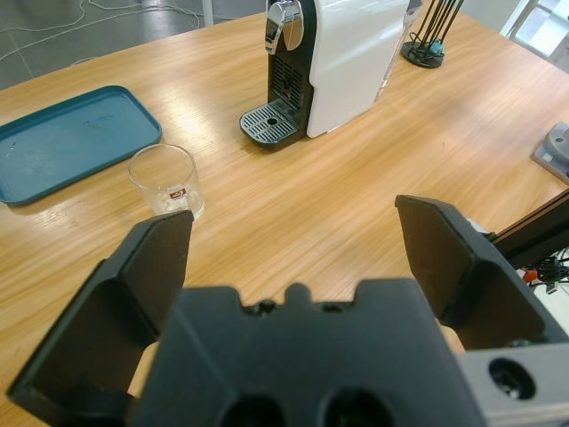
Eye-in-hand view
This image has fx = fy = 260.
[request] The surface at (236, 135) and the surface at (319, 87): which of them is farther from the lens?
(A) the surface at (319, 87)
(B) the surface at (236, 135)
[reply] (B)
[request] Estimate how far from the lens the surface at (160, 168) is.
(A) 19.9 cm
(B) 37.6 cm
(C) 10.6 cm
(D) 71.0 cm
[reply] (B)
[request] is the surface at (34, 19) behind the surface at (187, 78) depth-wise
(A) No
(B) Yes
[reply] (B)
[request] Which one is less deep in the scene, the surface at (28, 338) or the surface at (514, 46)?
(A) the surface at (514, 46)
(B) the surface at (28, 338)
[reply] (B)
